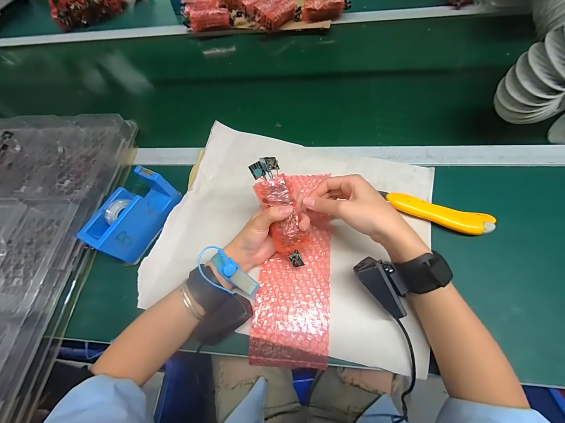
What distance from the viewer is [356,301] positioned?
312 mm

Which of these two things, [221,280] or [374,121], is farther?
[374,121]

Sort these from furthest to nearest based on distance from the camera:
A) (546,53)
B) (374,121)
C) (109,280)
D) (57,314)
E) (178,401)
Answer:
(178,401)
(374,121)
(109,280)
(57,314)
(546,53)

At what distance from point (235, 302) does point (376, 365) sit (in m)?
0.18

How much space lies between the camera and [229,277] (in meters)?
0.32

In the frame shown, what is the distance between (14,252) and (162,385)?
48.2 cm

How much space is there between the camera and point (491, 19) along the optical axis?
0.57 m

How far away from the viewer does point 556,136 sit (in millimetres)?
382

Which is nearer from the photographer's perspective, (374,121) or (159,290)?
(159,290)

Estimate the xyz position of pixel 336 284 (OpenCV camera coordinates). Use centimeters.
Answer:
(7.3, 9.9, 32.5)

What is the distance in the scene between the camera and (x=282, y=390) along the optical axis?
51.8 centimetres

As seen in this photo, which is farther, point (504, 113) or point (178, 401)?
point (178, 401)

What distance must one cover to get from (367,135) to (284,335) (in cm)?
37.9

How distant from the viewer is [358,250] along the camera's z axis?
34.3cm

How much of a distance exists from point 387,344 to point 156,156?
19.48 inches

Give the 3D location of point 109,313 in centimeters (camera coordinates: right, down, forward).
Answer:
(-28.4, 16.9, 39.8)

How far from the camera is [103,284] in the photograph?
39.7cm

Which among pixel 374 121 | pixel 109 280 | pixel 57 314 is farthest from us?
pixel 374 121

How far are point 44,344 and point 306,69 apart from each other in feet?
2.55

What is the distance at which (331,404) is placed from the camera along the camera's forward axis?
1.588 feet

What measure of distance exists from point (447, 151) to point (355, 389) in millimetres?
477

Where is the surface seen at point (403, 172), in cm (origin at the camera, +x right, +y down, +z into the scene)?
(20.0, -6.4, 39.9)

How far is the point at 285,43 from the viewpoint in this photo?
0.66m
